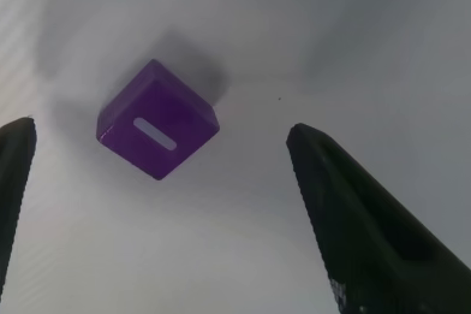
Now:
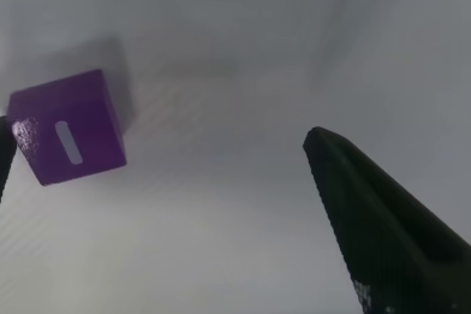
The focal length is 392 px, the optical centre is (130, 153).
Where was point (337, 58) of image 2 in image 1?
[439, 66]
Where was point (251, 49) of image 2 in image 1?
[357, 52]
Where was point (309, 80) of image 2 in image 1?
[408, 86]
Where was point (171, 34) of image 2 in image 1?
[285, 31]
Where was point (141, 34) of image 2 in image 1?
[258, 29]
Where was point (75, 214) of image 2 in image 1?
[159, 205]
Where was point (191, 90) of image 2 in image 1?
[293, 88]
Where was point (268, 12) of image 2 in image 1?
[379, 16]
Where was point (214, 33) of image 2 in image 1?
[325, 33]
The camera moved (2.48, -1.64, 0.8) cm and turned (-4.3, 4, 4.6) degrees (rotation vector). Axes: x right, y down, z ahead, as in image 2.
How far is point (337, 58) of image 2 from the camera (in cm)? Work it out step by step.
In image 1: (439, 66)
Lens distortion: small
With the camera's turn undone = (439, 66) rotated by (4.3, -4, -4.6) degrees = (394, 17)
Shift in x = 394 - 337 = 57 px
Pixels from centre = 394 - 130 = 264 px
Depth = (focal length · move right - pixels from centre · move ahead) / shift = (392 · 2.48 - 264 · 0.8) / 57 = (972.16 - 211.2) / 57 = 760.96 / 57 = 13.4 cm
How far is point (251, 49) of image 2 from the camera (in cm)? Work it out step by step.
In image 1: (357, 52)
Lens distortion: small
With the camera's turn undone = (357, 52) rotated by (4.3, -4, -4.6) degrees = (317, 8)
Shift in x = 317 - 251 = 66 px
Pixels from centre = 317 - 130 = 187 px
Depth = (focal length · move right - pixels from centre · move ahead) / shift = (392 · 2.48 - 187 · 0.8) / 66 = (972.16 - 149.6) / 66 = 822.56 / 66 = 12.5 cm
